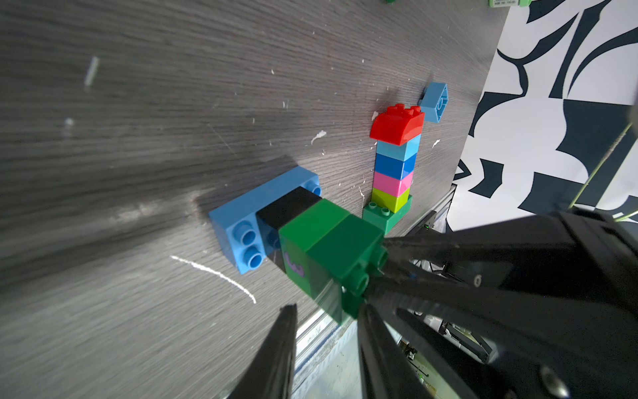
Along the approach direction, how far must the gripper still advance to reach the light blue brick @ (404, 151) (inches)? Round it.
6 inches.

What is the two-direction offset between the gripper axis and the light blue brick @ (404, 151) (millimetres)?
Right: 75 millimetres, up: 25 millimetres.

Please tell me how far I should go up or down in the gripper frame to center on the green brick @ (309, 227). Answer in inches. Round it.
Up: 1 inch.

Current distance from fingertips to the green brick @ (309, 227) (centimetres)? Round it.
4 centimetres.

